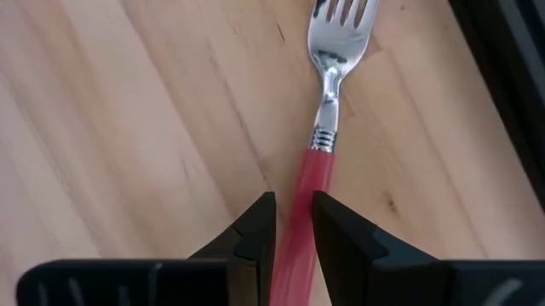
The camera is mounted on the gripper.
(1) Horizontally in the frame, is the hand to the right or left of the red-handled fork located at (325, 127)?
Solution: Left
(2) For the gripper to avoid the red-handled fork located at (325, 127), is the correct image-space direction down or up?
Solution: Down
(3) camera frame: the location of the red-handled fork located at (325, 127) relative to the red handle located at (308, 173), as left/right, up/down, forward/back distances? Measure in centimetres.
Solution: Right 0.7 cm / up 1.9 cm / forward 0.1 cm
